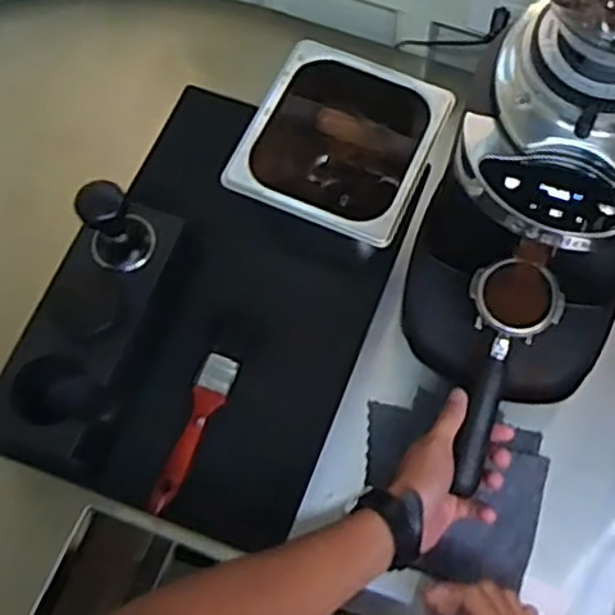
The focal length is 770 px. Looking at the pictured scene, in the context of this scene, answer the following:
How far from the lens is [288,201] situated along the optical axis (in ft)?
2.204

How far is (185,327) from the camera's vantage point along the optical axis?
0.790 metres

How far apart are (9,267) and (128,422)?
0.783 metres

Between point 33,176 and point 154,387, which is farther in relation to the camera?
point 33,176

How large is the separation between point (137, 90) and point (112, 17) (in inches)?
5.86

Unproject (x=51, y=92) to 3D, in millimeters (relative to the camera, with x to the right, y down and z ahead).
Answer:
(-392, -333, 1227)

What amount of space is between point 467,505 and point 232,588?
245 millimetres

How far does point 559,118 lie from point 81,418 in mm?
482

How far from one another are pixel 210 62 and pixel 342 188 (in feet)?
1.303

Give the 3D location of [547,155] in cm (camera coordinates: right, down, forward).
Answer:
(17.7, -11.2, 55.1)

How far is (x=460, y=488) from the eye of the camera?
2.171ft

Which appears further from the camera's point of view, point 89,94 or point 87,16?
point 89,94

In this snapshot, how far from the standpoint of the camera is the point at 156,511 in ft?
2.410

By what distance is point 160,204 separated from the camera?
1.047 m

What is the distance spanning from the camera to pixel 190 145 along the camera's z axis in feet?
3.350

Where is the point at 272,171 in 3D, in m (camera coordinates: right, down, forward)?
(-0.034, -0.135, 0.766)

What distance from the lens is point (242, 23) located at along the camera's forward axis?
105.9 cm

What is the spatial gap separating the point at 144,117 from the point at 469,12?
2.032ft

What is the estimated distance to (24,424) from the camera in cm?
68.1

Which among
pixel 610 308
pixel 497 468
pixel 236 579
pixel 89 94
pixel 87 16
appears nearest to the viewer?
pixel 236 579

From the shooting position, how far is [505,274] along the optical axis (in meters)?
0.653

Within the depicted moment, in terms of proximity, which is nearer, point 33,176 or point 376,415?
point 376,415

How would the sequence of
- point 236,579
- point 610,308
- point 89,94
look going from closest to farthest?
1. point 236,579
2. point 610,308
3. point 89,94
